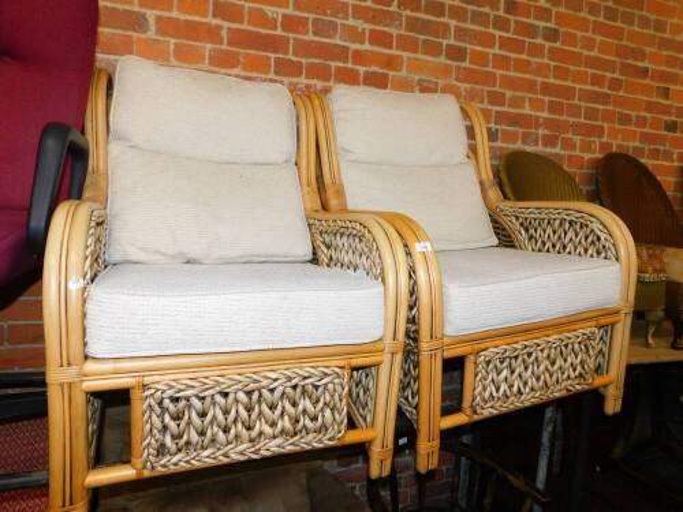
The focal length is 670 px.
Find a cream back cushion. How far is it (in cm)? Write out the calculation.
Position in the image: (202, 169)
Edge pixels: (118, 68), (287, 260)
Size in the image = sqrt((287 - 118)^2 + (260 - 68)^2) = 256 px
Real size: about 60.9 cm
Distance from the camera = focal length * real size / size in the image = 670 * 60.9 / 256 = 159.4 cm
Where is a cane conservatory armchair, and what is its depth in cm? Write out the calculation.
Position in the image: (480, 262)
Edge pixels: (346, 88), (608, 413)
Size in the image = sqrt((608 - 346)^2 + (413 - 88)^2) = 417 px
Real size: about 100.3 cm
Distance from the camera = focal length * real size / size in the image = 670 * 100.3 / 417 = 161.2 cm
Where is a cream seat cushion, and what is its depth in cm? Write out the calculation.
Position in the image: (228, 307)
Edge pixels: (86, 313), (381, 305)
Size in the image = sqrt((381 - 86)^2 + (313 - 305)^2) = 295 px
Real size: about 53.1 cm
Distance from the camera = focal length * real size / size in the image = 670 * 53.1 / 295 = 120.6 cm
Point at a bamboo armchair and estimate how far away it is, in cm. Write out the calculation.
Position in the image: (502, 348)
Edge pixels: (318, 94), (605, 411)
Size in the image = sqrt((605 - 318)^2 + (411 - 94)^2) = 428 px
Real size: about 96.9 cm
Distance from the camera = focal length * real size / size in the image = 670 * 96.9 / 428 = 151.7 cm
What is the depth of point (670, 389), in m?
2.20
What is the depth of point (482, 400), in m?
1.45
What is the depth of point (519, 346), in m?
1.47
